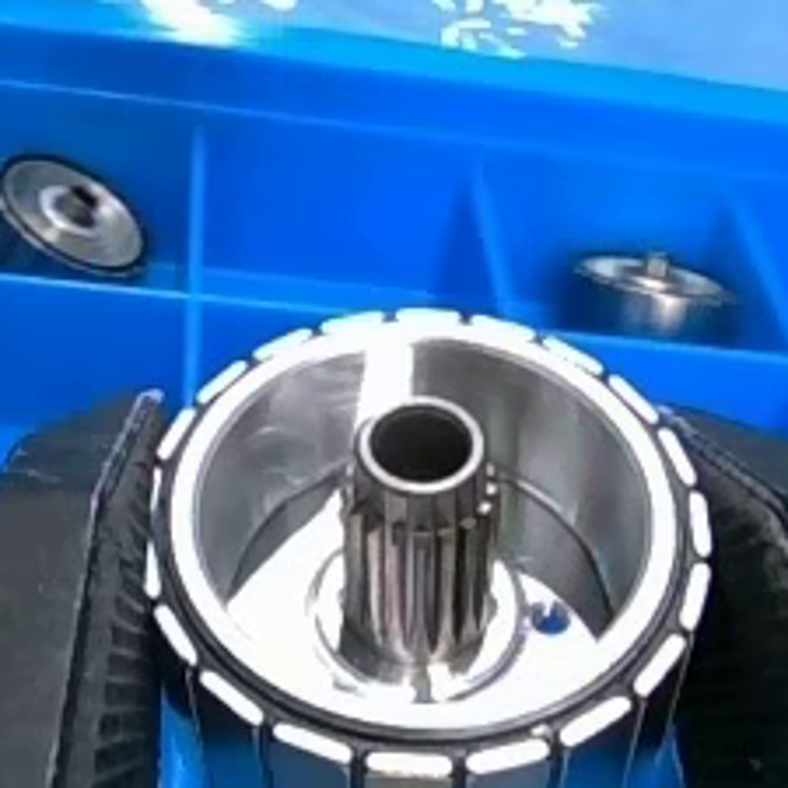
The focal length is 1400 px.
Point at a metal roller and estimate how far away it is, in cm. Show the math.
Pixel: (436, 537)
Endpoints: (155, 614), (698, 614)
Apparent size = 698 − 155 = 543 px
Real size ≈ 3.1 cm
Depth = focal length × real size / apparent size = 1400 × 3.1 / 543 = 8.0 cm
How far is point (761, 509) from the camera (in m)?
0.079
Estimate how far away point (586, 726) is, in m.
0.075
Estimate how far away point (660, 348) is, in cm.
23.9
